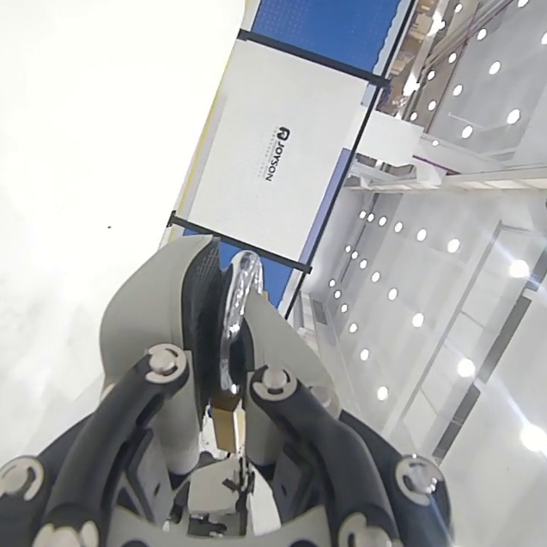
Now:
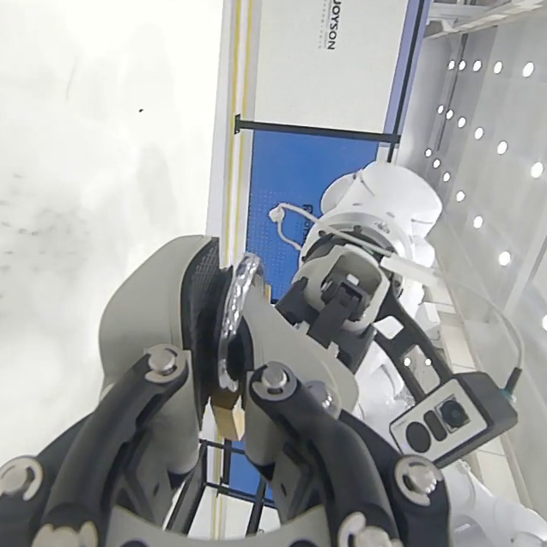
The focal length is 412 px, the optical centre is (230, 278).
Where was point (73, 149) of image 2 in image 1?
[49, 260]
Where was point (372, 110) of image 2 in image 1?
[293, 237]
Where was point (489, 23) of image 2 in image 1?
[397, 190]
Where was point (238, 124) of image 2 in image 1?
[172, 219]
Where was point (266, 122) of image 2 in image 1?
[199, 225]
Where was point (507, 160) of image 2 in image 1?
[395, 305]
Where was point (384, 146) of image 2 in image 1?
[297, 272]
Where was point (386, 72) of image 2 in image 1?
[310, 211]
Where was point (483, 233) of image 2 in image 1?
[367, 366]
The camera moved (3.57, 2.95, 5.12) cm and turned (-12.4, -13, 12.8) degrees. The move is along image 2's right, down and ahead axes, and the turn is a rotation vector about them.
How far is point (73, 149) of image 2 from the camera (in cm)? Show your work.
In image 1: (49, 260)
Lens distortion: small
With the camera's turn undone = (49, 260) rotated by (12.4, 13, -12.8) degrees = (140, 202)
Disparity in x = 140 − 73 = 67 px
Pixels from centre = 140 − 230 = -90 px
Depth = (focal length × move right − pixels from centre × move ahead) ÷ disparity = (412 × 3.57 − (-90) × 5.12) ÷ 67 = (1470.84 − (-460.8)) ÷ 67 = 1931.64 ÷ 67 = 28.8 cm
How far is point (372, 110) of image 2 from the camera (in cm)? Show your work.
In image 1: (293, 237)
Lens distortion: small
With the camera's turn undone = (293, 237) rotated by (12.4, 13, -12.8) degrees = (377, 112)
Disparity in x = 377 − 372 = 5 px, too small to triangulate
Depth by eye ≈ 291.5 cm
